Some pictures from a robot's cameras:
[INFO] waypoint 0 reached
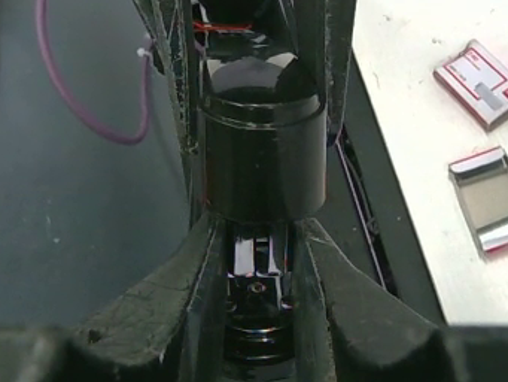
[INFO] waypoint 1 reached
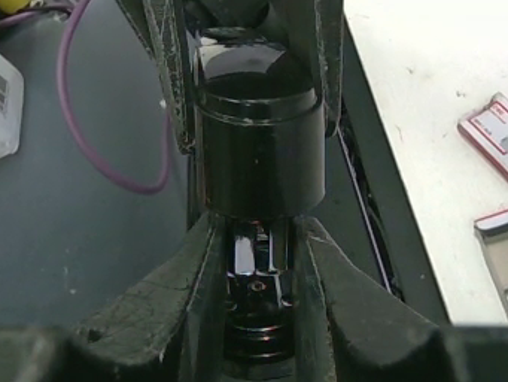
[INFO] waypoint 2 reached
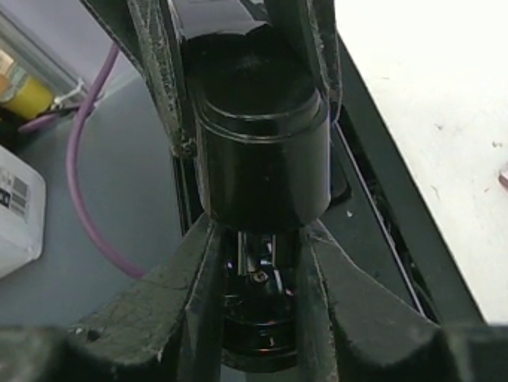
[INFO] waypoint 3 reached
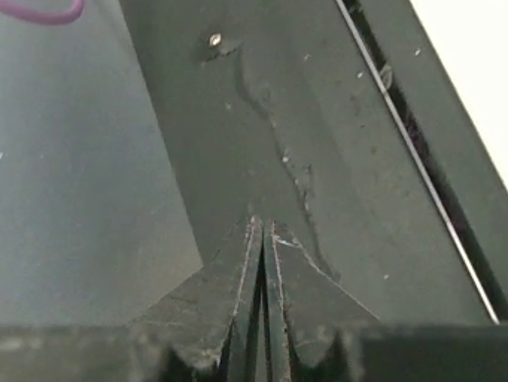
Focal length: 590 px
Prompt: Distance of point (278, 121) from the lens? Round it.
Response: 33 cm from the camera.

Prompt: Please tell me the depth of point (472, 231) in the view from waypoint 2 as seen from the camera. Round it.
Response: About 40 cm.

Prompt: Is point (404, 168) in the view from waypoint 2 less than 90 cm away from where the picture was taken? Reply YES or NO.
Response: YES.

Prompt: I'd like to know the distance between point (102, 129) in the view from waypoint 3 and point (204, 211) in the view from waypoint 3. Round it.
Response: Roughly 10 cm.

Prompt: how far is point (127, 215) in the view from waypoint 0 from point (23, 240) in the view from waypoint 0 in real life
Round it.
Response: Roughly 11 cm.

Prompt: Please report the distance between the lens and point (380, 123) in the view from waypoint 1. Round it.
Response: I'd say 48 cm.

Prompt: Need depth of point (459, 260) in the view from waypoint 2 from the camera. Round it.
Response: Estimated at 39 cm.

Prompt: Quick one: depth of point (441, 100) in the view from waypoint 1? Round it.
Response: 46 cm from the camera.

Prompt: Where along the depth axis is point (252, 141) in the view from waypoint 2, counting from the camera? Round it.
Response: I'd estimate 12 cm.

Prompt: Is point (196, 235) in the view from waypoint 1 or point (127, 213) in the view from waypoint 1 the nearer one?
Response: That would be point (196, 235) in the view from waypoint 1.

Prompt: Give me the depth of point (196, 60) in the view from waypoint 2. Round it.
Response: Looks like 13 cm.

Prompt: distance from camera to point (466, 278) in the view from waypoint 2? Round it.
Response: 38 cm from the camera.

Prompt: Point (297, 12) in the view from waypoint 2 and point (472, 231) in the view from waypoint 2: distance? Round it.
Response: Around 31 cm.

